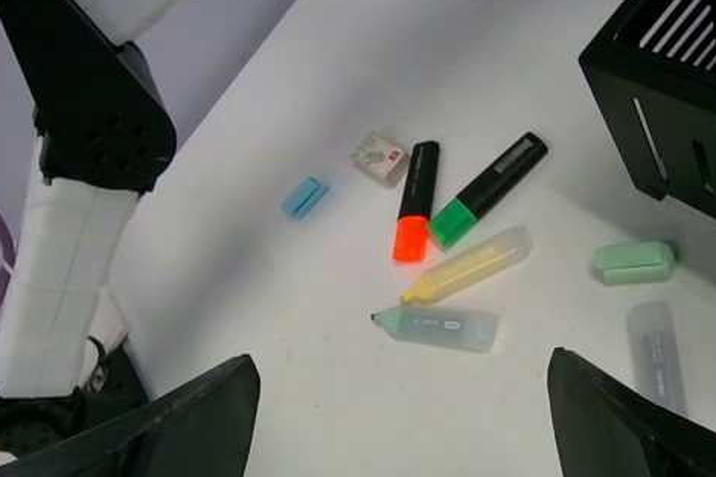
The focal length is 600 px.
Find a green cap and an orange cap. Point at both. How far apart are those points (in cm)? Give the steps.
Green cap: at (448, 226), depth ≈ 44.1 cm
Orange cap: at (412, 229), depth ≈ 46.1 cm
Difference across the image ≈ 2.7 cm
Depth difference = 46.1 − 44.1 = 2.0 cm
Total distance = √(difference across the image² + depth difference²) = √(2.7² + 2.0²) = 3.4 cm
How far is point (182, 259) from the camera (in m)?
0.626
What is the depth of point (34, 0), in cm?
27.6
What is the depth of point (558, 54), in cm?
46.9
